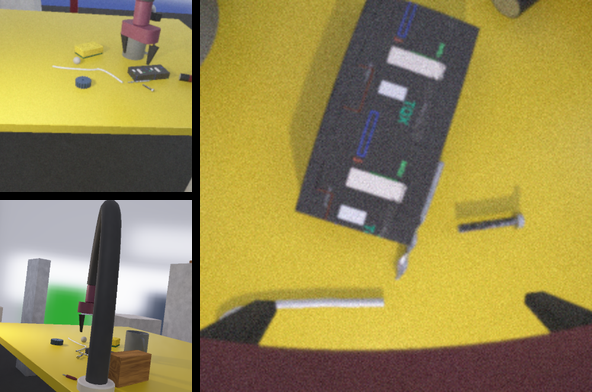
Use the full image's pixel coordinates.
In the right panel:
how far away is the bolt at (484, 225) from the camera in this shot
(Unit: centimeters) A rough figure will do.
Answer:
~19 cm.
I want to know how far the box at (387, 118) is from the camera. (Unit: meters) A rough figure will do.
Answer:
~0.16 m.
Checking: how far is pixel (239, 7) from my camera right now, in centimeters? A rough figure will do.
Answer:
~17 cm.
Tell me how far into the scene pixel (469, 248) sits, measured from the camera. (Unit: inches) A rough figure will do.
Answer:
~8 in.
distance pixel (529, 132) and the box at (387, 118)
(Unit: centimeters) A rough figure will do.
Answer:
~10 cm.
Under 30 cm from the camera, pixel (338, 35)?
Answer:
Yes.
